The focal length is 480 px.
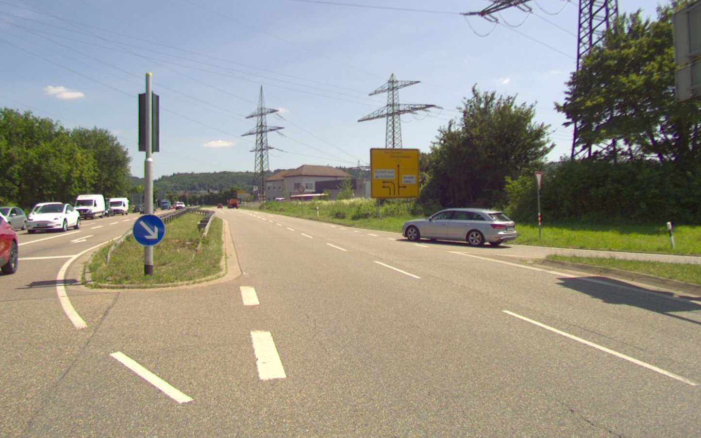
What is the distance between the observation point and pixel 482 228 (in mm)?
18842

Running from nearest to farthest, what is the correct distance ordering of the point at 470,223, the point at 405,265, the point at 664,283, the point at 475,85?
1. the point at 664,283
2. the point at 405,265
3. the point at 470,223
4. the point at 475,85

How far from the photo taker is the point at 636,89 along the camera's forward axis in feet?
82.8

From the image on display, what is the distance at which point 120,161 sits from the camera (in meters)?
74.8

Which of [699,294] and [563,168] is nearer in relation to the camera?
[699,294]

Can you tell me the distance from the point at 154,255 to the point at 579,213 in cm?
2295

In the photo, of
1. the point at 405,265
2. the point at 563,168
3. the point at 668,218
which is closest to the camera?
the point at 405,265

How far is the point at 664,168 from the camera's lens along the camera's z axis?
81.4 ft

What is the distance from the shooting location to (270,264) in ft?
38.0

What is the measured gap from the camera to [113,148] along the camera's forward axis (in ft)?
242

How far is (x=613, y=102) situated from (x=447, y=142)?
12.0 m

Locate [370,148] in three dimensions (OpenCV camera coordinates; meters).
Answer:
(1.33, -4.71, 33.39)

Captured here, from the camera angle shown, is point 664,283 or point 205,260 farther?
point 205,260

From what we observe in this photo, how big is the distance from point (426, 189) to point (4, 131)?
1567 inches

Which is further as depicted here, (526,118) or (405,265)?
(526,118)

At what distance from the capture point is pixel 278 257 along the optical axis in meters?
13.1

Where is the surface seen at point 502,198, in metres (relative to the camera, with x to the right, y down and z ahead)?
(9.94, -1.37, 33.22)

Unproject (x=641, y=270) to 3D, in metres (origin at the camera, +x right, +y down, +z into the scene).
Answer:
(5.92, 1.02, 10.71)

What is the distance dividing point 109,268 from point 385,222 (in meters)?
23.6

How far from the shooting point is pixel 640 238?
816 inches

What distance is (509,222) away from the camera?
723 inches

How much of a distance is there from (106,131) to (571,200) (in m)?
71.4

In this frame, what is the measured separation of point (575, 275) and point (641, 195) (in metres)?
16.3
